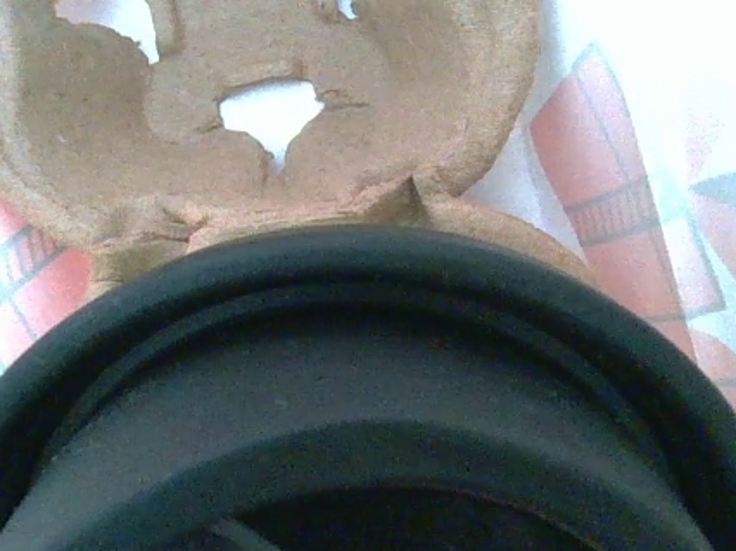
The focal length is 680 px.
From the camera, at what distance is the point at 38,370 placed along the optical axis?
6.9cm

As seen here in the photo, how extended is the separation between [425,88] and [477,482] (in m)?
0.100

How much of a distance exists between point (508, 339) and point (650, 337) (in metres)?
0.014

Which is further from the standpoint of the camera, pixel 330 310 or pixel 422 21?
pixel 422 21

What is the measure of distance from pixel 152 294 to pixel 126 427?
1.4 cm

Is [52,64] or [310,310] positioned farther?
[52,64]

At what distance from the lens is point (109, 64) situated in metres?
0.139

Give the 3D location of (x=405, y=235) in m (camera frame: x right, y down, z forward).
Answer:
(0.004, -0.004, 0.070)

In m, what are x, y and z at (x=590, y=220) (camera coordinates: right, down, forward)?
(0.052, -0.013, 0.163)

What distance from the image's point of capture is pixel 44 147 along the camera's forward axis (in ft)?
0.428

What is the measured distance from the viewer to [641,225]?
0.536ft

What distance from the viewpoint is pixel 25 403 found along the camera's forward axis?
0.227 feet

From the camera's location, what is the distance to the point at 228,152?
0.467 feet

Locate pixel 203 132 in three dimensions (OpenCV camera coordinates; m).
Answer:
(-0.035, -0.030, 0.143)

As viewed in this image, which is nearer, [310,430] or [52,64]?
[310,430]

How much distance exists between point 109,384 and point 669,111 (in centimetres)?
13.9

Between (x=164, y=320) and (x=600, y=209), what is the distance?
121mm

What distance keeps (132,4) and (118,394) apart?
0.101 meters

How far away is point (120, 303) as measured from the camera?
0.228ft

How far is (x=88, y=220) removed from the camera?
13.0 cm

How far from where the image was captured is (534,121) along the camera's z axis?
160mm
